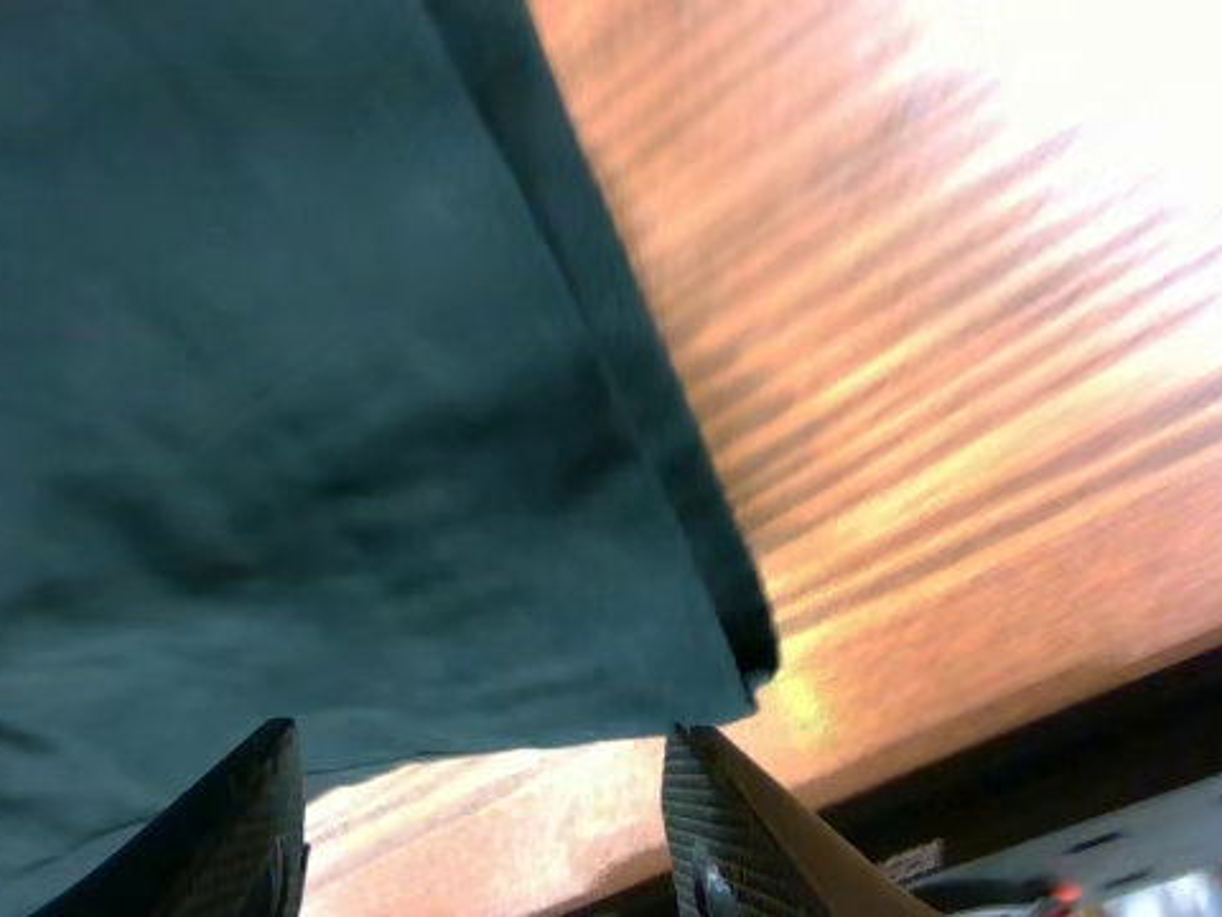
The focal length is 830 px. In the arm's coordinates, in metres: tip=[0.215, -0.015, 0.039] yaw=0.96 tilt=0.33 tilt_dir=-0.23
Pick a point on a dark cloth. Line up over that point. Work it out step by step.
Dark cloth: pixel (202, 449)
Going straight down, the gripper lands at: (464, 448)
Error right in the image ~ -0.041 m
Error up in the image ~ 0.003 m
Image right, in the arm's axes = (cos(yaw), sin(yaw)) = (cos(0.96), sin(0.96)) = (0.574, 0.819)
Image up, in the arm's axes = (-sin(yaw), cos(yaw)) = (-0.819, 0.574)
Move = error right * image right + error up * image up = -0.041 * (0.574, 0.819) + 0.003 * (-0.819, 0.574) = (-0.026, -0.032) m
New position = tip + move = (0.215, -0.015) + (-0.026, -0.032) = (0.189, -0.047) m
Distance to move = sqrt((-0.026)**2 + (-0.032)**2) = 0.041 m
Lined up already (within 0.02 m)? 0.041 >= 0.02, so no
